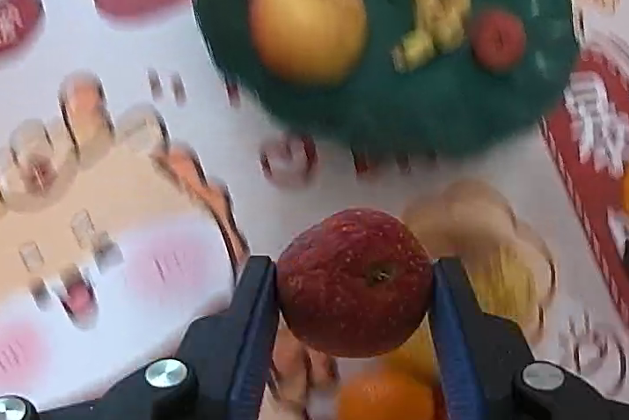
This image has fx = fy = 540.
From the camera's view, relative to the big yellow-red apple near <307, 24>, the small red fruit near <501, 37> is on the right.
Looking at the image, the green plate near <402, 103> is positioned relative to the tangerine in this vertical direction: up.
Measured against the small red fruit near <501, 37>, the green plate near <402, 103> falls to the left in the image.
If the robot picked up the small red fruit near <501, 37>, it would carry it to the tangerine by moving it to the left in the frame.
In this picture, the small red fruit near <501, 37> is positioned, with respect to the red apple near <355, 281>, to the right.
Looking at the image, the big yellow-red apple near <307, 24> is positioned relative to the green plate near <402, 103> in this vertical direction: up.
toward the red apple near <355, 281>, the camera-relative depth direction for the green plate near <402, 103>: closer
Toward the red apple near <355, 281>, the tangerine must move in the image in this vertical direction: up.
